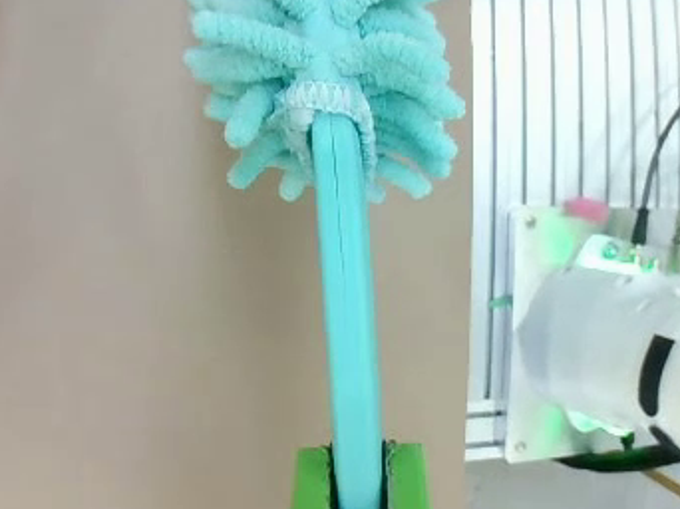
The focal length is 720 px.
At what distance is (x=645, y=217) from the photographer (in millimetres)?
617

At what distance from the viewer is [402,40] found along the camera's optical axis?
13.9 centimetres

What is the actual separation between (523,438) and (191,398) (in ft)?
1.118

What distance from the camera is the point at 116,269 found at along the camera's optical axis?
438 millimetres

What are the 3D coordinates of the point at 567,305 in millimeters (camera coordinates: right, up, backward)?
(197, -43, -604)

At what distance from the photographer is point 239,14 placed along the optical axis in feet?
0.446

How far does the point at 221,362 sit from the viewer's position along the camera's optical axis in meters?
0.457

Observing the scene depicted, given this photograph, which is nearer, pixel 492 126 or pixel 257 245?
pixel 257 245

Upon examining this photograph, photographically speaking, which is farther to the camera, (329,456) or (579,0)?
(579,0)

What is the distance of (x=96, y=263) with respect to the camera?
43.5 centimetres

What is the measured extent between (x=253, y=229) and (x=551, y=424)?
0.366 metres

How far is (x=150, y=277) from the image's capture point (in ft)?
1.454

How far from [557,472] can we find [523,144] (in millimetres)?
1079

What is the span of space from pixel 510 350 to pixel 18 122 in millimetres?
456

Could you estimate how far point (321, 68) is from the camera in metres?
0.136

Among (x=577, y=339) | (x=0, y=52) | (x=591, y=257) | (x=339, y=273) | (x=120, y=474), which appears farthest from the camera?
(x=591, y=257)

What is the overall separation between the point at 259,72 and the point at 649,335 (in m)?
0.437

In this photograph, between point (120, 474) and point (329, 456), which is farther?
point (120, 474)

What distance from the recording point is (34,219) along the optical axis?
1.391 feet

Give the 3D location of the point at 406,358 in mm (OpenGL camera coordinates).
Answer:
(45, -70, -484)

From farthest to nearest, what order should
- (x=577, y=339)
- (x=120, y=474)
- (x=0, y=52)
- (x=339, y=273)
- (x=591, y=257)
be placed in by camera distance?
(x=591, y=257)
(x=577, y=339)
(x=120, y=474)
(x=0, y=52)
(x=339, y=273)

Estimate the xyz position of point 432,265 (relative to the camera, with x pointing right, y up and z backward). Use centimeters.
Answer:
(6.2, -0.7, -48.2)
